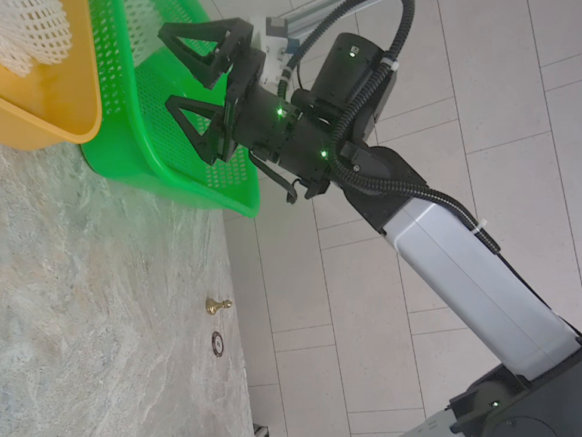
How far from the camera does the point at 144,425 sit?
38.9 cm

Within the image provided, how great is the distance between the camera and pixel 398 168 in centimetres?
43.1

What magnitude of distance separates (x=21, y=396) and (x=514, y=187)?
735 mm

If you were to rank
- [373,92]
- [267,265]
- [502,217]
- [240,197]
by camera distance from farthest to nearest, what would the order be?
[267,265]
[502,217]
[240,197]
[373,92]

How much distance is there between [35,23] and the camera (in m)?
0.307

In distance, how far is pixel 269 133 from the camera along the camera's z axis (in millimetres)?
453

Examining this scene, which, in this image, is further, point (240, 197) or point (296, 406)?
point (296, 406)

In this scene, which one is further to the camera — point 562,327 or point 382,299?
point 382,299

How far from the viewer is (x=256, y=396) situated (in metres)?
0.777

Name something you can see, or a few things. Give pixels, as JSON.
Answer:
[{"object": "ring", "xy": [218, 343]}]

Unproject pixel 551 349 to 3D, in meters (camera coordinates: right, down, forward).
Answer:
(0.222, 0.111, 0.388)

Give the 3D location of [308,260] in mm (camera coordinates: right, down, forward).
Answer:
(27, 82, 787)

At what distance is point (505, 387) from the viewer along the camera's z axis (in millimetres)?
407

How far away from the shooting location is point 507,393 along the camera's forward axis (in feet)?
1.310

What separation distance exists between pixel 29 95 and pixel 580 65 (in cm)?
75.6

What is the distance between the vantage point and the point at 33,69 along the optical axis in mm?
339

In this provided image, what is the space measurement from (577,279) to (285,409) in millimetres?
509

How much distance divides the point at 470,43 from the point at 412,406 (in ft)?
1.870
